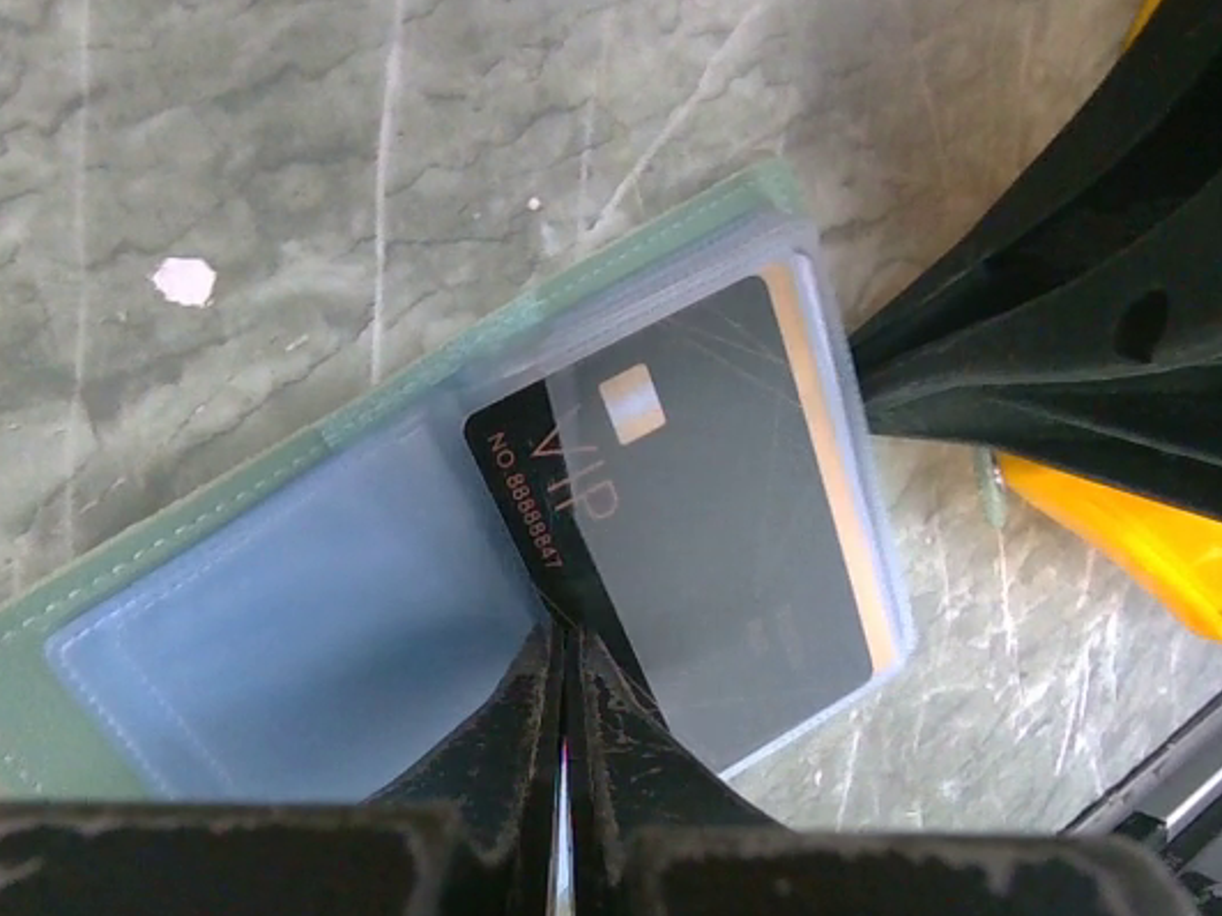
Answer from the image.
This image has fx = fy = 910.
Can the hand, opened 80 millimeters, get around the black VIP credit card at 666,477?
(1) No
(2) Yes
2
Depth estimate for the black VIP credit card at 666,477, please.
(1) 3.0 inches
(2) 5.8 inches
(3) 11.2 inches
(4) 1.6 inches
2
